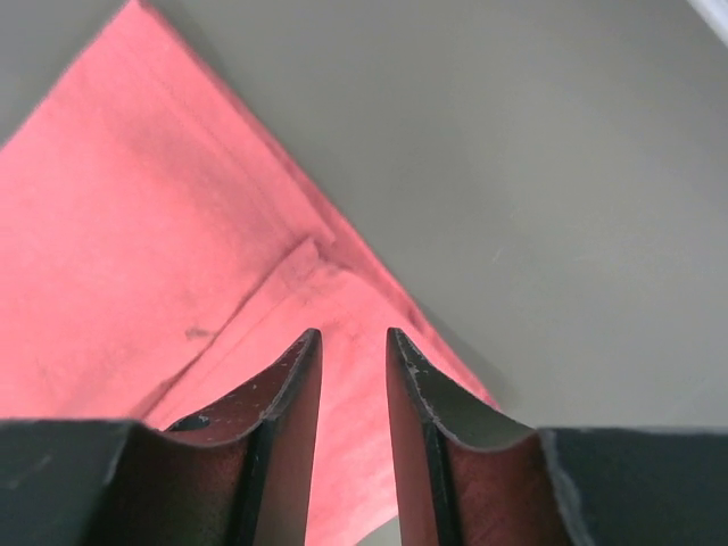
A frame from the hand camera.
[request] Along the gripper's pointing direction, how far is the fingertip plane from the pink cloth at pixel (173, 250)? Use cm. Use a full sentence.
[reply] The forward offset of the pink cloth at pixel (173, 250) from the gripper's fingertips along the approach axis is 5.0 centimeters.
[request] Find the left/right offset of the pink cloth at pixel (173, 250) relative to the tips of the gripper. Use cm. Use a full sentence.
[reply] The side offset from the fingertips to the pink cloth at pixel (173, 250) works out to 7.7 centimeters to the left.
